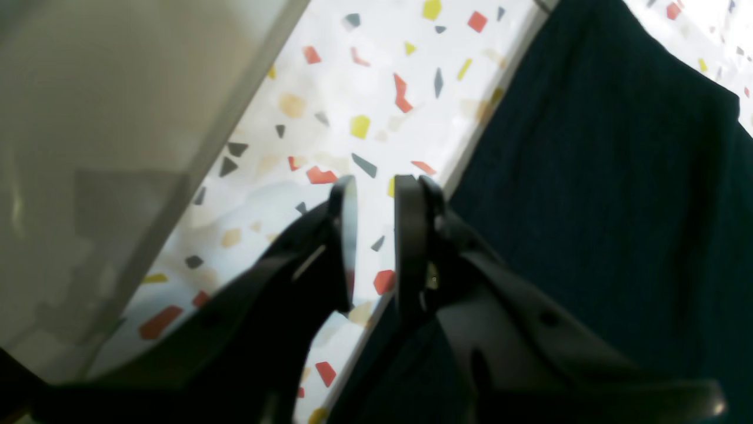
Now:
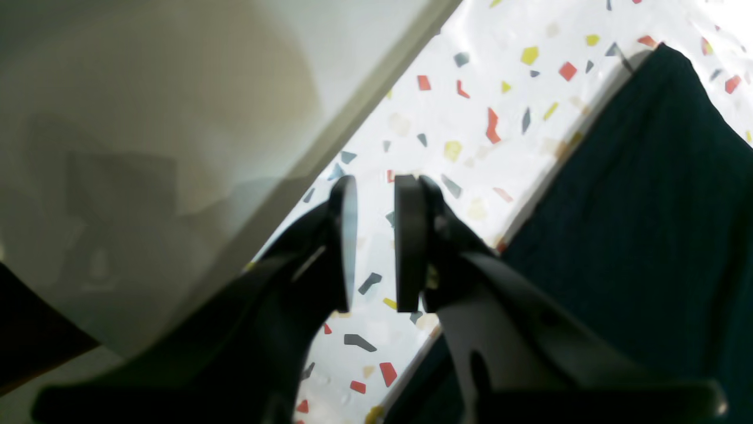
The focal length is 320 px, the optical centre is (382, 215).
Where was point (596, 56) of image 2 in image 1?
[506, 2]
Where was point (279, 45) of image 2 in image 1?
[147, 35]
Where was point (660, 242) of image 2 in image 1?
[604, 196]
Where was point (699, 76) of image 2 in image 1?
[629, 5]
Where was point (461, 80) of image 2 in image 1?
[355, 47]
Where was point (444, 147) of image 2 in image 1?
[349, 124]
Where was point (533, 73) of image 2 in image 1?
[438, 28]
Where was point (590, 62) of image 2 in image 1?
[501, 9]
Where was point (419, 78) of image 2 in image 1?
[304, 50]
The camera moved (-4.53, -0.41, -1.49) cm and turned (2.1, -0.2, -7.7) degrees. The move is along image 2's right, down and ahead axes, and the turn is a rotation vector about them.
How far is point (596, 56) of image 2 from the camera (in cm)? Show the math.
In image 1: (506, 2)
Lens distortion: small
Corrected for the turn = (506, 2) rotated by (-2.1, 0.2, 7.7) degrees = (531, 36)
Disparity in x = 531 - 596 = -65 px
Pixels from centre = 531 - 382 = 149 px
Depth = (focal length * move right - pixels from centre * move ahead) / disparity = (320 * (-4.53) - 149 * (-1.49)) / (-65) = (-1449.6 - (-222.01)) / (-65) = -1227.59 / (-65) = 18.9 cm
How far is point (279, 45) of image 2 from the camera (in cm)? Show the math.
In image 1: (147, 35)
Lens distortion: small
Corrected for the turn = (147, 35) rotated by (-2.1, 0.2, 7.7) degrees = (178, 22)
Disparity in x = 178 - 279 = -101 px
Pixels from centre = 178 - 382 = -204 px
Depth = (focal length * move right - pixels from centre * move ahead) / disparity = (320 * (-4.53) - (-204) * (-1.49)) / (-101) = (-1449.6 - 303.96) / (-101) = -1753.56 / (-101) = 17.4 cm
